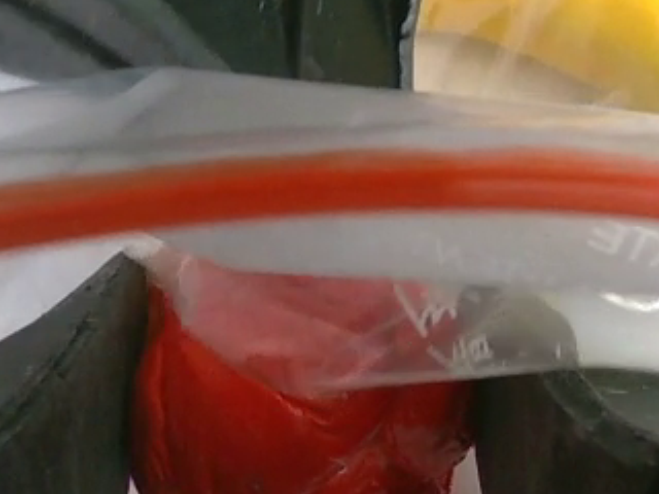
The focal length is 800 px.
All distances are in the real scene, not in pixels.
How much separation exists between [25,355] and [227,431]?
2.8cm

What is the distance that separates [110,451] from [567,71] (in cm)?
12.1

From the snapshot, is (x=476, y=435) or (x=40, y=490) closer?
(x=40, y=490)

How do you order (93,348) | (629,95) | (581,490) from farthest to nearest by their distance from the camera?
(629,95)
(93,348)
(581,490)

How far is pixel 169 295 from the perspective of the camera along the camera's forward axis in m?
0.120

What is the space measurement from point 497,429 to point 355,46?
0.189 feet

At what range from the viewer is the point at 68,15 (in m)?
0.080

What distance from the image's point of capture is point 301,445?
0.356ft

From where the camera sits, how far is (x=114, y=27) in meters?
0.081

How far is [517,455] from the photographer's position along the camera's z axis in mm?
105

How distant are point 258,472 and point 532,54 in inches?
4.40

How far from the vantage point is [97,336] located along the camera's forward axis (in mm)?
107

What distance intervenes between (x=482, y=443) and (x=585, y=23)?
9.6 centimetres

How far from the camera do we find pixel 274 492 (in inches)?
4.28

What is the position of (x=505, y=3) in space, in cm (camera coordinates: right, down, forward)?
(4.0, -5.5, 17.8)

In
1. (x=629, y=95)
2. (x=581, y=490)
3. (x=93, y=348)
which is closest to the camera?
(x=581, y=490)

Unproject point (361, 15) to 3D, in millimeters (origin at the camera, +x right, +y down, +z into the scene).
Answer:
(4, -31, 104)

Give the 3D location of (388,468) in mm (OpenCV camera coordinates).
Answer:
(8, 31, 115)

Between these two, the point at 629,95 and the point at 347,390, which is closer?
the point at 347,390

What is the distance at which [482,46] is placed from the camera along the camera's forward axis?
17.9 cm

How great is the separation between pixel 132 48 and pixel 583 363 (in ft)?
0.207

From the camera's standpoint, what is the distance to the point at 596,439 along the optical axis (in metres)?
0.076

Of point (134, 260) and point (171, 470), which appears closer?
point (171, 470)
